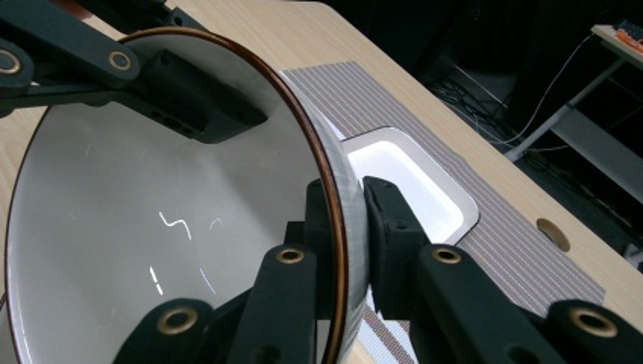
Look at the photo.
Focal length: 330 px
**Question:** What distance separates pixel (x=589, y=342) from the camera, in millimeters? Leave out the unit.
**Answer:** 46

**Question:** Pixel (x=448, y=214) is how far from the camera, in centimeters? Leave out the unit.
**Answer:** 36.3

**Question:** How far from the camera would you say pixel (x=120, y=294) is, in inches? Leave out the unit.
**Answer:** 5.1

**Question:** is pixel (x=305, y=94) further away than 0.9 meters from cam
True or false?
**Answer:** False

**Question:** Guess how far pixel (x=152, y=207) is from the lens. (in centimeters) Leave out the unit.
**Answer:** 13.6

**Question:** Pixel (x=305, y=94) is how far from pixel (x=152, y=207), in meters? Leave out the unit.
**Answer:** 0.304

